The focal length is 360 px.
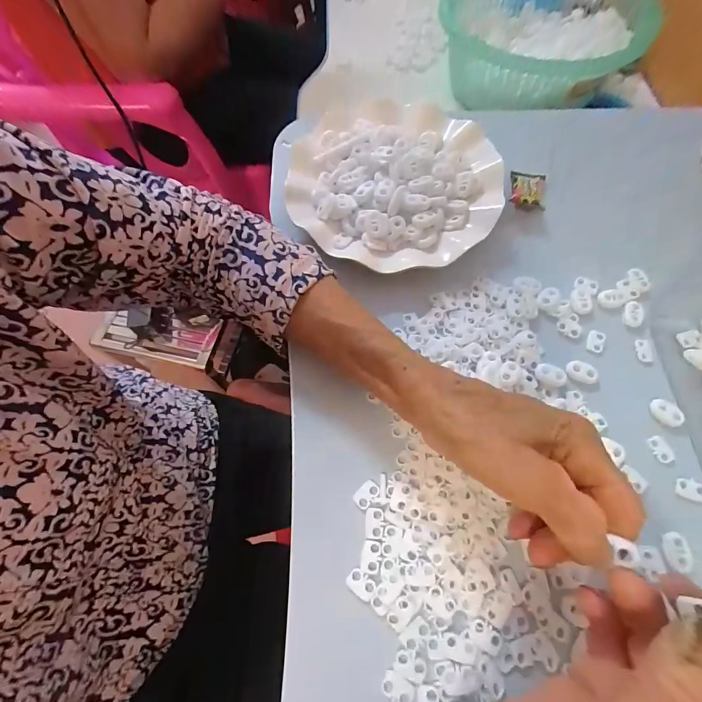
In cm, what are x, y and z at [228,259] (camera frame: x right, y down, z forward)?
(-8.7, -6.5, 25.5)

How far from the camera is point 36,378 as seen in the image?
22.7 centimetres

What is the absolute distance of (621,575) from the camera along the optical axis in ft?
0.51

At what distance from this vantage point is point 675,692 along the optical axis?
12.1cm

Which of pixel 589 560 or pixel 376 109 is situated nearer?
pixel 589 560

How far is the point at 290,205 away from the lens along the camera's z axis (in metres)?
0.31

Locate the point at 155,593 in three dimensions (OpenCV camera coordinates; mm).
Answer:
(-162, 201, 298)

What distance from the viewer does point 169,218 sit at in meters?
0.24

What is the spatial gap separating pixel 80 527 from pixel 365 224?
0.29 meters

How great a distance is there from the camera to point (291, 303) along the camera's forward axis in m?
0.24

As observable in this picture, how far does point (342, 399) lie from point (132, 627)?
246mm

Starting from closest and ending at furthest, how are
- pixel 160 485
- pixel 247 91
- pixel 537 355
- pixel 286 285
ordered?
pixel 286 285 → pixel 537 355 → pixel 160 485 → pixel 247 91

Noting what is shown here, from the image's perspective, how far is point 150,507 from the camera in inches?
12.47

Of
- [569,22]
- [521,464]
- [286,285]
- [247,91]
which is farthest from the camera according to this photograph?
[247,91]

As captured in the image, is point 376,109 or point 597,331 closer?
point 597,331

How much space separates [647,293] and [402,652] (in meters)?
0.32

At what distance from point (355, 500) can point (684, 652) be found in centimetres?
16.3

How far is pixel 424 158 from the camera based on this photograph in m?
0.32

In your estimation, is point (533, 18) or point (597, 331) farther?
point (533, 18)

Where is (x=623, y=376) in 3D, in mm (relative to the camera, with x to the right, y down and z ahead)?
(206, 19, 274)

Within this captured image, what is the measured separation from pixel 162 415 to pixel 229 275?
192mm

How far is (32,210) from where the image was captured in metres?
0.17

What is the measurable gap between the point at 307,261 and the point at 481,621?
0.25 metres
